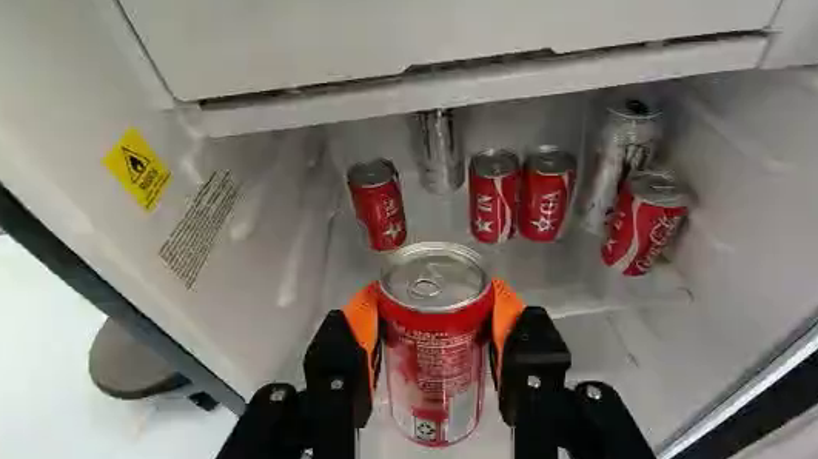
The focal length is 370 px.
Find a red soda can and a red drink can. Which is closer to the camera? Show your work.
Red soda can: at (495, 168), depth ~ 39.3 cm
Red drink can: at (652, 204), depth ~ 33.0 cm
Comparison: 33.0 < 39.3
Answer: red drink can
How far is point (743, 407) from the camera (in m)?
0.325
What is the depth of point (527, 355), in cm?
13.8
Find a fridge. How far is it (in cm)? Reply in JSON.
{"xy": [238, 22], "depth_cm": 16.9}
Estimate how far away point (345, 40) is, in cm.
18.2
